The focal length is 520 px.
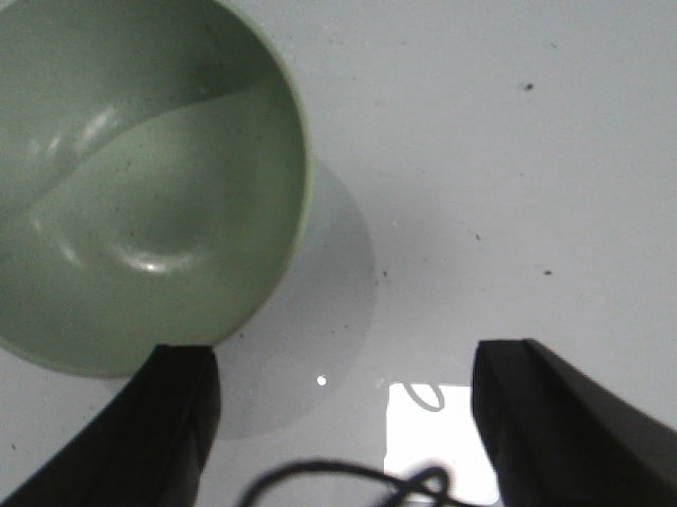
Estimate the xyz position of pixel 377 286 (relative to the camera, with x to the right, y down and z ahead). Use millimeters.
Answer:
(19, 20, 232)

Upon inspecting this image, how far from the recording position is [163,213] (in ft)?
0.77

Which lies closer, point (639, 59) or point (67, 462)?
point (67, 462)

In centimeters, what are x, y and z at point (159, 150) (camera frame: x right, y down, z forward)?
(-8.0, -4.1, 23.7)

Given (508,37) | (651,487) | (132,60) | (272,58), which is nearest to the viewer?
(651,487)

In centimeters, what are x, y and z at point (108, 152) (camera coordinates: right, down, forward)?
(-10.3, -4.0, 23.8)

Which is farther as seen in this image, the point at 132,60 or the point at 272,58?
the point at 132,60

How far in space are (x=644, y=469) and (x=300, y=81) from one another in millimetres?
206

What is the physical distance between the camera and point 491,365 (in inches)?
3.96

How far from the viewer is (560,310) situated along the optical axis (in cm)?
23.0

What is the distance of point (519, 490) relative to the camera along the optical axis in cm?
8.5

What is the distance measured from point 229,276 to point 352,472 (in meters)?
0.10

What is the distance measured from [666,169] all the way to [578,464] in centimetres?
20.2

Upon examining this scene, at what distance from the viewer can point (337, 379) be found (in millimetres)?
231

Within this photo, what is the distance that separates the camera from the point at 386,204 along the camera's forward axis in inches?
9.21

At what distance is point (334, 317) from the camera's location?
0.23 m

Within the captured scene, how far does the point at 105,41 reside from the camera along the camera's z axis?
8.22 inches

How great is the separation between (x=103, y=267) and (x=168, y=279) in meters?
0.03

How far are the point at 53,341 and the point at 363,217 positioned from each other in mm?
131

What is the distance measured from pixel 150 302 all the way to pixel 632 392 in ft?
0.69

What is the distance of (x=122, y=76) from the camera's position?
223 mm

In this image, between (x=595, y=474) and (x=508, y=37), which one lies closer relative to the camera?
(x=595, y=474)

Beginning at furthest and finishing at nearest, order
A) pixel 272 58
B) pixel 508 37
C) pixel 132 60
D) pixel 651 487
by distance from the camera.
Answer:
pixel 508 37 → pixel 132 60 → pixel 272 58 → pixel 651 487
